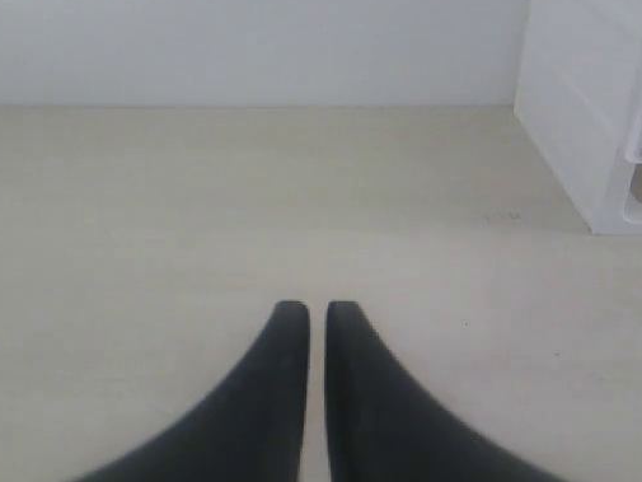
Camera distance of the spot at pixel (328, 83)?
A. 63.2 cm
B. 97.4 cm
A.
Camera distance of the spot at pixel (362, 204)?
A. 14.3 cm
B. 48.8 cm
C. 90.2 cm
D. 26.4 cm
B.
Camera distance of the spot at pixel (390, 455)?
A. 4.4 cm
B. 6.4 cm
B.
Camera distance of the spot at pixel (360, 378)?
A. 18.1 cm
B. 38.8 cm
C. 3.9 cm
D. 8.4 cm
D.
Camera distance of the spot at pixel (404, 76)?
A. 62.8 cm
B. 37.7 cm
A.
